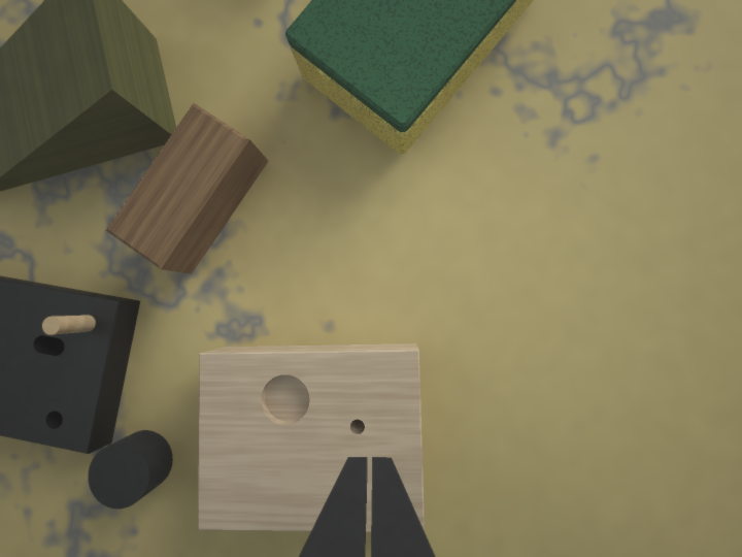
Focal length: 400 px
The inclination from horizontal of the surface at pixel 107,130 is 90 degrees.
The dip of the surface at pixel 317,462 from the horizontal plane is 0 degrees.
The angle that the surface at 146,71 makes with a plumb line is 0 degrees.
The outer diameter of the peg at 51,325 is 0.6 cm.
